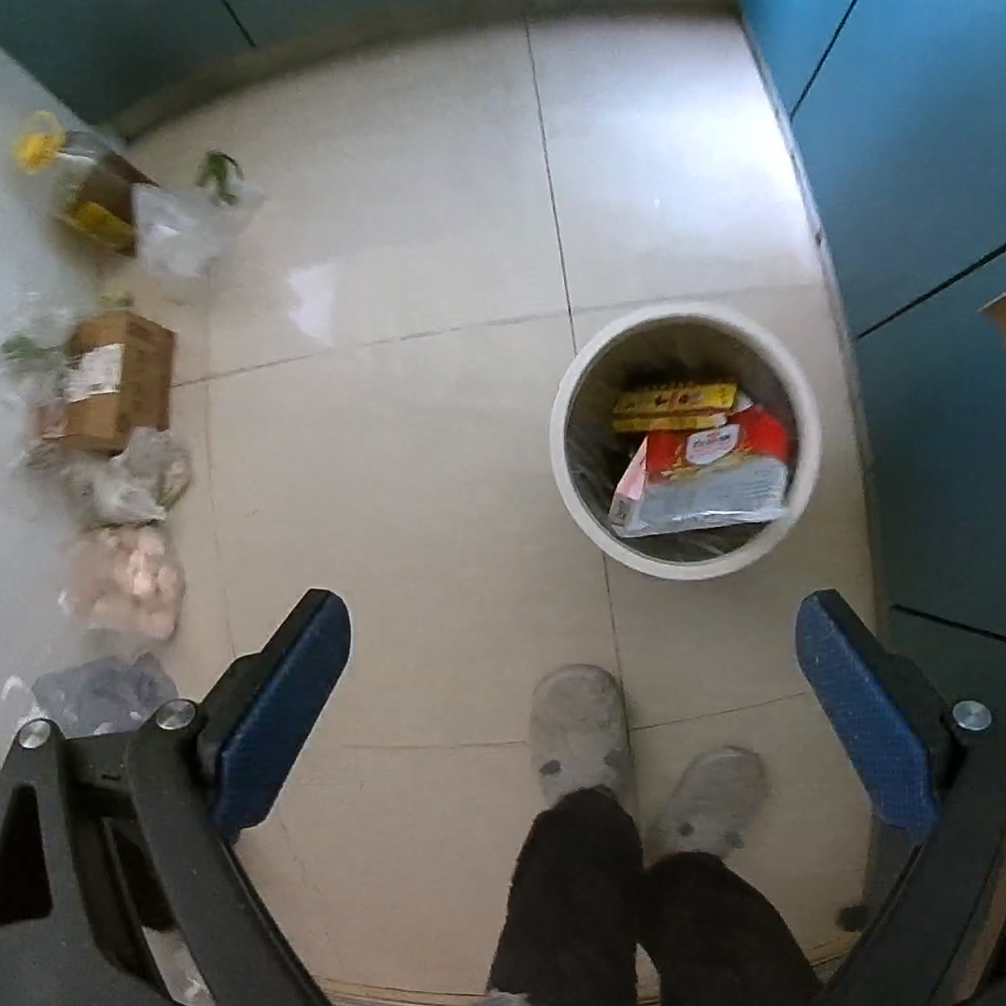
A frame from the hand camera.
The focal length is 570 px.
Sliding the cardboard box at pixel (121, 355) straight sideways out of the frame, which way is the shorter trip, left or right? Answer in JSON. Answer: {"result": "left"}
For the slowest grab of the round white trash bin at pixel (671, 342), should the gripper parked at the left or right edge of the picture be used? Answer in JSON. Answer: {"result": "left"}
